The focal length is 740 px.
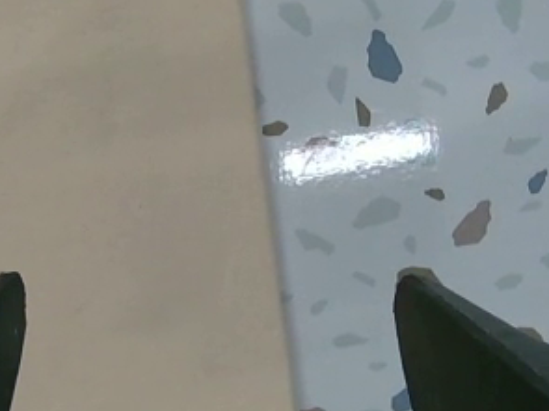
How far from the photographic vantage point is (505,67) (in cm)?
30.0

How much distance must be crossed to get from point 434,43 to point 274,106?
0.222 feet

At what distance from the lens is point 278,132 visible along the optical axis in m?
0.301

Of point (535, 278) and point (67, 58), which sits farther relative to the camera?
point (535, 278)

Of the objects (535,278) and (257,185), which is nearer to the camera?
(257,185)

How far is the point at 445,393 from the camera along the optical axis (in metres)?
0.120

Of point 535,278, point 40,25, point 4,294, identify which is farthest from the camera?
point 535,278

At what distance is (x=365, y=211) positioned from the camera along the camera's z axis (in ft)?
1.030

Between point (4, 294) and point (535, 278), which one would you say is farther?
point (535, 278)

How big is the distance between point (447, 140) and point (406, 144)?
1.7cm

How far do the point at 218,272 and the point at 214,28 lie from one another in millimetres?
102

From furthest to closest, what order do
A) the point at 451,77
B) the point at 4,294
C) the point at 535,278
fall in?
the point at 535,278 → the point at 451,77 → the point at 4,294

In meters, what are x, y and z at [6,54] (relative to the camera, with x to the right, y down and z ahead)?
(-0.106, -0.059, 0.281)

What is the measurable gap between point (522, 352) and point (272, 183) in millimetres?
210

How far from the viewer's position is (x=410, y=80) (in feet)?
0.980

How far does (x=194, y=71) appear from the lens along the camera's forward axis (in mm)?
289

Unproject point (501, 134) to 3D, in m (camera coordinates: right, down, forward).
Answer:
(0.093, -0.029, 0.308)

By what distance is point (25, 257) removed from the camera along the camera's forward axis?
0.306m

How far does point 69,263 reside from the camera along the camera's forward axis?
30.8 cm

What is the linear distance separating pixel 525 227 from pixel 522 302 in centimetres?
3.5

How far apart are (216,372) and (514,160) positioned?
0.517 feet

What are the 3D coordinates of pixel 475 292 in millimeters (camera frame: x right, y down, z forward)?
(88, 38, 329)

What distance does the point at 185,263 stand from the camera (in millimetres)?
312
